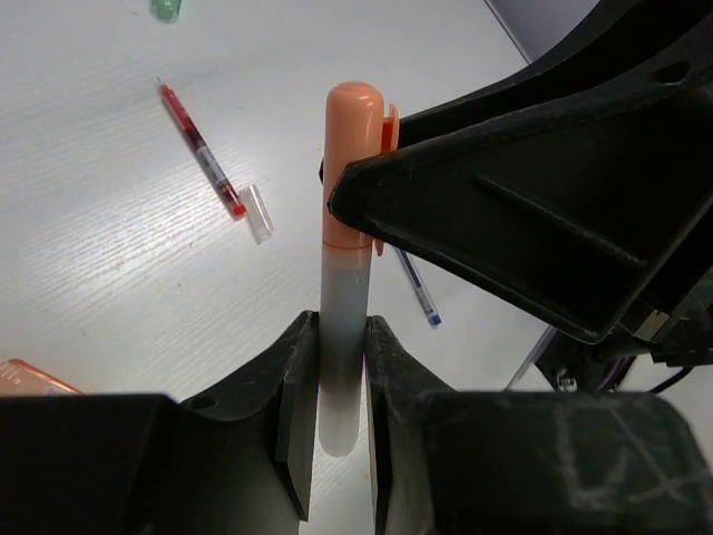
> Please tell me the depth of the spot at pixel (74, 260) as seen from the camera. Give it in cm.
Approx. 27.3 centimetres
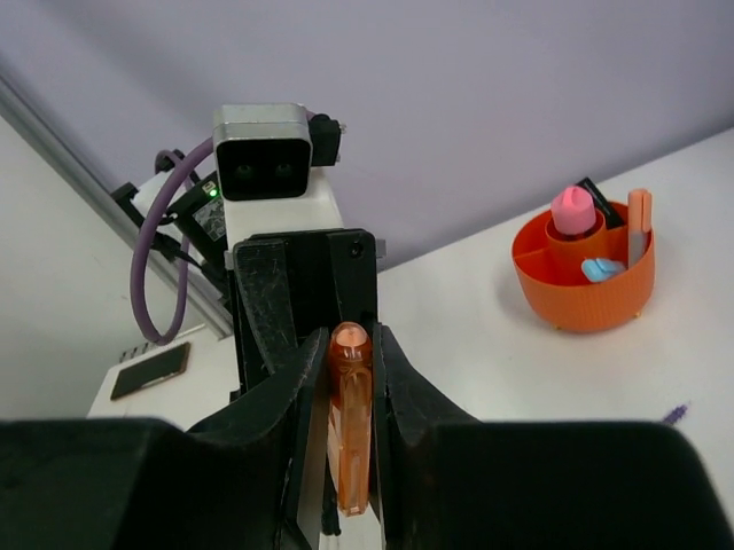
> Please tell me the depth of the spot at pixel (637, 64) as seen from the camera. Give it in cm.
Approx. 62.8 centimetres
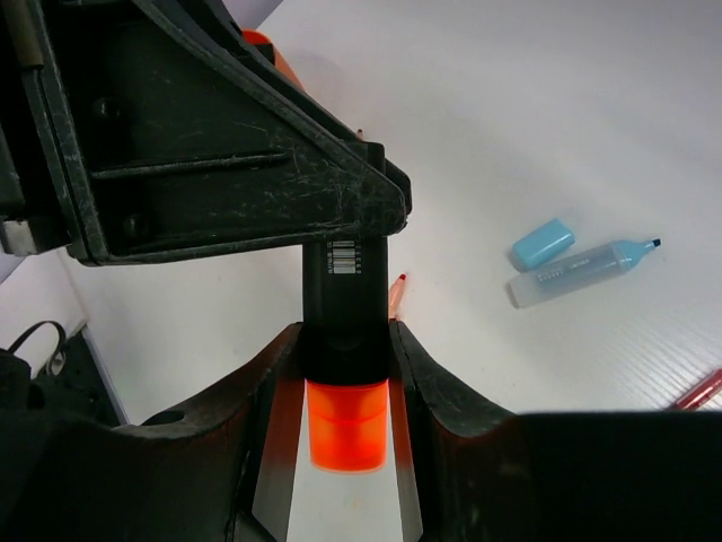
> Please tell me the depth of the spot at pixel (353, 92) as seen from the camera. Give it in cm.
Approx. 47.3 centimetres
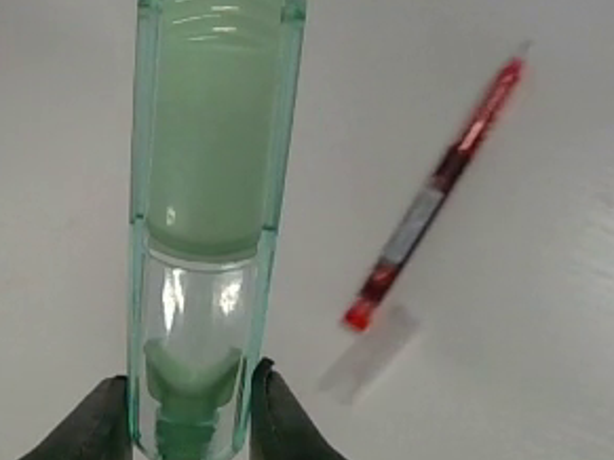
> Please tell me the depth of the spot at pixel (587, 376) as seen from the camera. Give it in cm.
Approx. 29.0 centimetres
